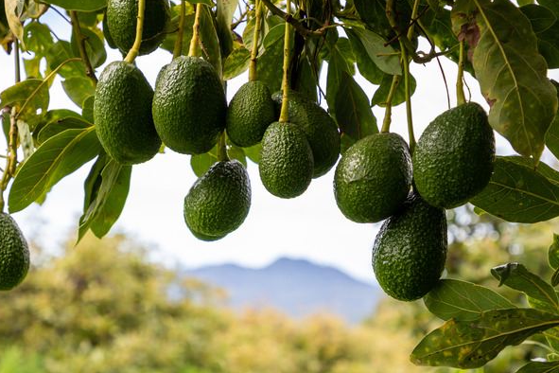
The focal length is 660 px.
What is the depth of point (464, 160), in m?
0.579
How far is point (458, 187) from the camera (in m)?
0.581
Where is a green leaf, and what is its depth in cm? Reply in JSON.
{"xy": [480, 336], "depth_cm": 68.1}
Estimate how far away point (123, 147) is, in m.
0.644
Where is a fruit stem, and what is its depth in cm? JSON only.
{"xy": [255, 43], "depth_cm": 67.2}
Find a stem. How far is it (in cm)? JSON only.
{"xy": [83, 45], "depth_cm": 79.4}
